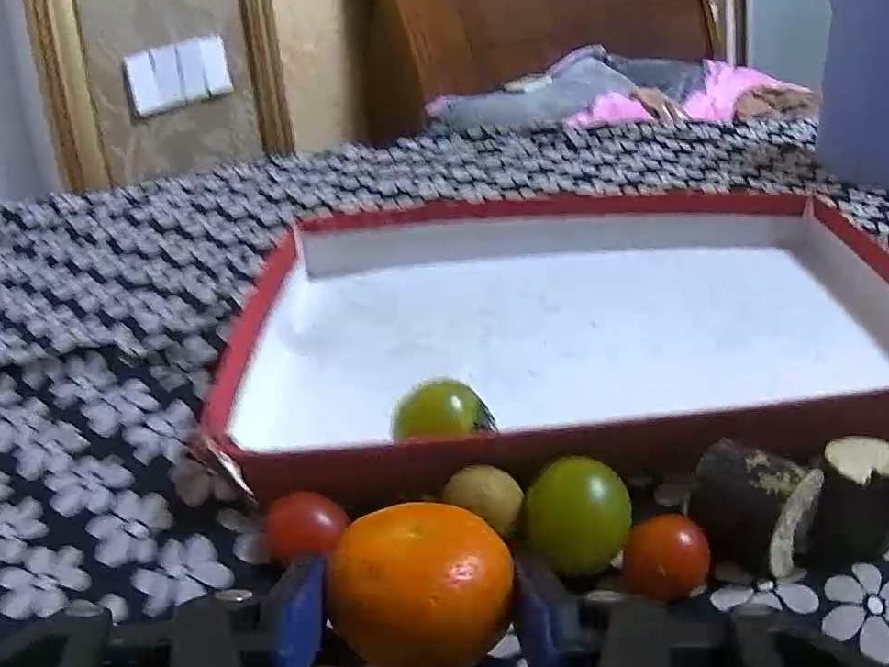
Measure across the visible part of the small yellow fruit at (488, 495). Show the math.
Physical size ≈ 2.3 cm
Edges: (455, 474), (519, 514)
Size in pixels = √((519 - 455)² + (514 - 474)²) = 75 px
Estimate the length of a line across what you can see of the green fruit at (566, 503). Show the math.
Physical size ≈ 3.2 cm
Edges: (538, 477), (617, 552)
Size in pixels = √((617 - 538)² + (552 - 477)²) = 109 px
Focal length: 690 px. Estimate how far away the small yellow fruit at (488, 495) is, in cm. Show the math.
Distance = focal length × physical size / size in pixels = 690 × 2.3 / 75 = 21.2 cm
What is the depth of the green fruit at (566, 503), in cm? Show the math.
Distance = focal length × physical size / size in pixels = 690 × 3.2 / 109 = 20.3 cm
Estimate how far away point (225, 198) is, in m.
0.55
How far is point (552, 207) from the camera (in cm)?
36.8
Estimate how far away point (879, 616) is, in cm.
16.1
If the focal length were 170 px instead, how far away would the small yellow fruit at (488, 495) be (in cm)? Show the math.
Distance = focal length × physical size / size in pixels = 170 × 2.3 / 75 = 5.2 cm
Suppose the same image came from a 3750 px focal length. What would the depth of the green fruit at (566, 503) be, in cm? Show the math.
Distance = focal length × physical size / size in pixels = 3750 × 3.2 / 109 = 110.1 cm
